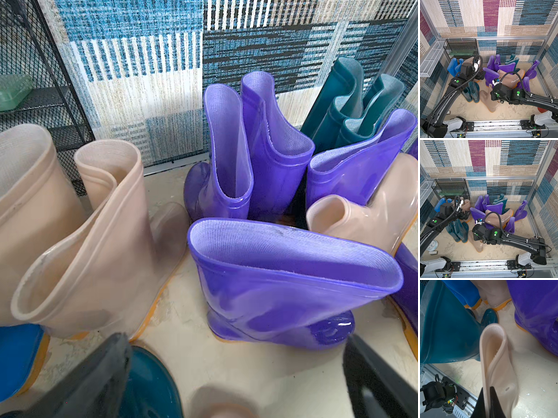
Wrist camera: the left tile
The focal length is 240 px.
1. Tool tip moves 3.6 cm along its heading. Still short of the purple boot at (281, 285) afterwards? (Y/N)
Y.
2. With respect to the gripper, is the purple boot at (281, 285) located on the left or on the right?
Right.
